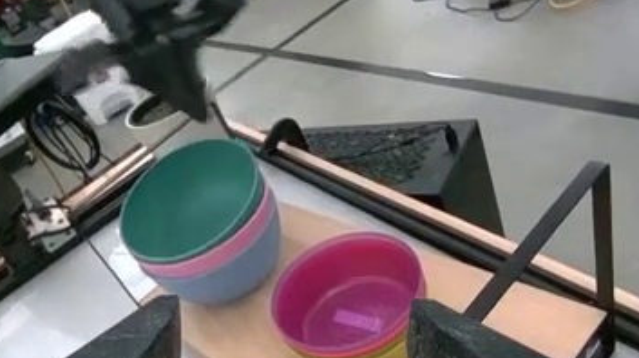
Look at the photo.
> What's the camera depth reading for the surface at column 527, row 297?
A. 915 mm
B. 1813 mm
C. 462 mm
C
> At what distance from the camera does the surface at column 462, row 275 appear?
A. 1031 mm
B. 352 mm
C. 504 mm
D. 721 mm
C
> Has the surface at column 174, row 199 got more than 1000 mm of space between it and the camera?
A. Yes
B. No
B
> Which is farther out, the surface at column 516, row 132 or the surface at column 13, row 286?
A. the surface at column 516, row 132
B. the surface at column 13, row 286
A
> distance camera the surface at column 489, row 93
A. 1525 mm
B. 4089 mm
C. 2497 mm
C
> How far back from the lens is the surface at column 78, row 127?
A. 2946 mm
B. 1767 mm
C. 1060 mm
B
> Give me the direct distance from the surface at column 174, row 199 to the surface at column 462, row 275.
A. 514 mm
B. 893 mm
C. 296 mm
C
